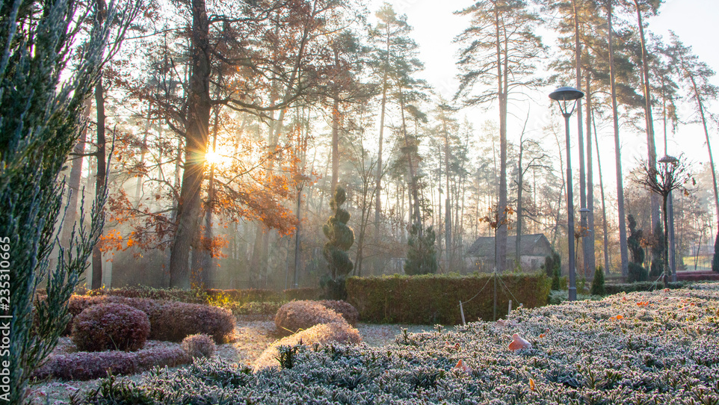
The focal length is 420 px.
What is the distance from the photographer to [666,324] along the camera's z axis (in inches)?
154

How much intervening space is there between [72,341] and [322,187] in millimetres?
18444

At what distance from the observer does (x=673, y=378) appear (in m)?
2.23

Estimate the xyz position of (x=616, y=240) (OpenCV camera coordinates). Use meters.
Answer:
(27.40, 4.01, 44.92)

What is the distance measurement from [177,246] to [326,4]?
8.07 m

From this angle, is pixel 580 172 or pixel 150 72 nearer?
pixel 150 72

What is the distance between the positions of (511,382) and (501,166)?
18475mm

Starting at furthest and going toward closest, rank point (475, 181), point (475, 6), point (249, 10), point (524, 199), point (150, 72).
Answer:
point (475, 181) → point (524, 199) → point (475, 6) → point (150, 72) → point (249, 10)

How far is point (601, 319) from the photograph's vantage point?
4.57 metres

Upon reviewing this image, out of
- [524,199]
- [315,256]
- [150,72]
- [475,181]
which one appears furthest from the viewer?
[475,181]

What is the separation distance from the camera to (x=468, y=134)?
33075mm

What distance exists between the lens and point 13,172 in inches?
63.2

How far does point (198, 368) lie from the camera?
249 centimetres

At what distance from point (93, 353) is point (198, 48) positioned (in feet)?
26.6

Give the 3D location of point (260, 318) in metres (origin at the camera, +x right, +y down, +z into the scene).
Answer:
(-2.77, 3.25, 11.86)

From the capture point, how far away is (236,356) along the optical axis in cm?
721

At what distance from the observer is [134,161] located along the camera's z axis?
39.9 feet

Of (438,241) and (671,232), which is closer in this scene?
(671,232)

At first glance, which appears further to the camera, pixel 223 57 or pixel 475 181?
pixel 475 181

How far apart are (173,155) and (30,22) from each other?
513 inches

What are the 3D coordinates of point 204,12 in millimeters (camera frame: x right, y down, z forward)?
(-4113, -5045, 11243)

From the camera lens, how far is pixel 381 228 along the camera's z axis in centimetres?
3024

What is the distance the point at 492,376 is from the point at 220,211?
12.6 metres
